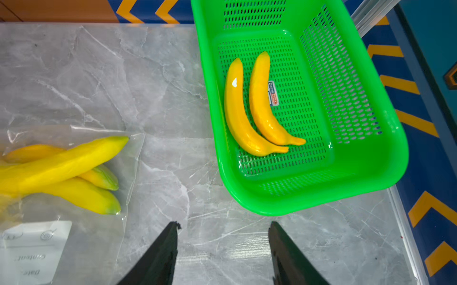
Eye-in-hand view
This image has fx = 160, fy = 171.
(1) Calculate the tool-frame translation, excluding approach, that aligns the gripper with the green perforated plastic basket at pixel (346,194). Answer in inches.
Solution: 5.9 in to the right and 2.2 in down
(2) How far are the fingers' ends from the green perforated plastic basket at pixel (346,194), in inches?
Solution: around 7.1 in
